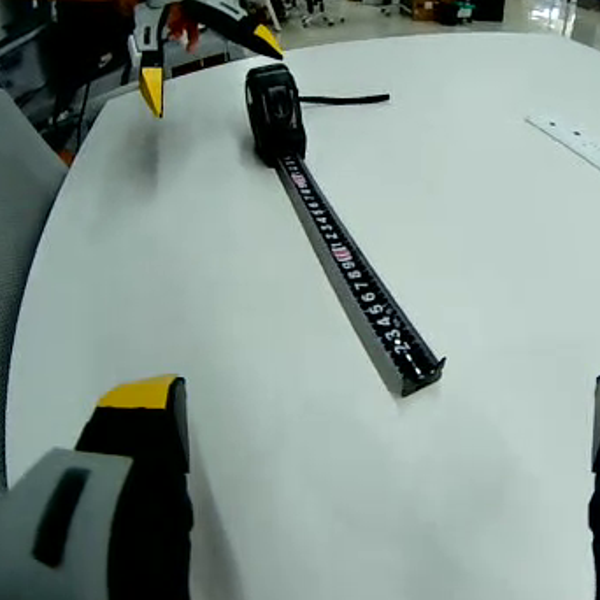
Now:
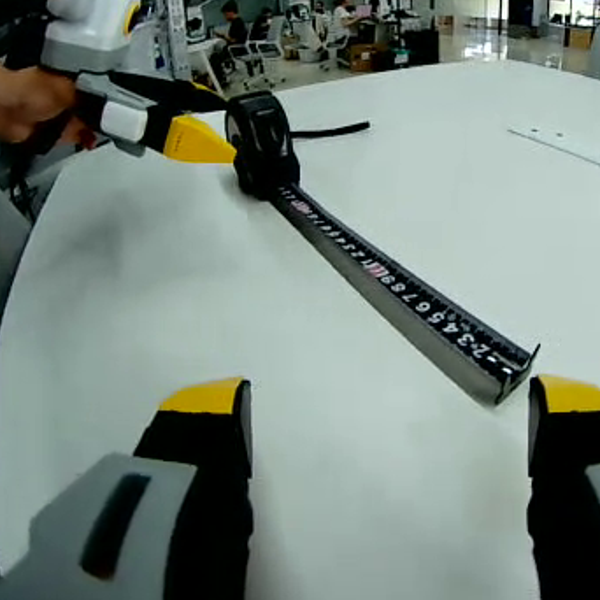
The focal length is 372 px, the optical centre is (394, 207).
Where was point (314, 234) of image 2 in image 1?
[302, 209]
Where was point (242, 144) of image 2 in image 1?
[255, 113]
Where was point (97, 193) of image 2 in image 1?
[129, 140]
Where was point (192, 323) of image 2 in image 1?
[186, 278]
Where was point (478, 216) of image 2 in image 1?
[459, 213]
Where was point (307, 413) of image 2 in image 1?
[255, 369]
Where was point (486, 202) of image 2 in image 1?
[474, 199]
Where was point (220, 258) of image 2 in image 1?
[221, 221]
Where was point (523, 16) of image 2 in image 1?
out of view
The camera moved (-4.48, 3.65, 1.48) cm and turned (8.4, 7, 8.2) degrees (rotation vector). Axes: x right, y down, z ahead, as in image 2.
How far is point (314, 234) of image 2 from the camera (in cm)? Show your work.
In image 1: (302, 209)
Lens distortion: small
Corrected for the turn = (302, 209) rotated by (-8.4, -7, -8.2) degrees = (256, 282)
Disparity in x = 256 − 314 = -58 px
Pixels from centre = 256 − 394 = -138 px
Depth = (focal length × move right − pixels from centre × move ahead) ÷ disparity = (372 × (-4.48) − (-138) × 1.48) ÷ (-58) = (-1666.56 − (-204.24)) ÷ (-58) = -1462.32 ÷ (-58) = 25.2 cm
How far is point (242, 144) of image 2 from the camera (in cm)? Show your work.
In image 1: (255, 113)
Lens distortion: too large to triangulate
Estimated depth ≈ 29.2 cm
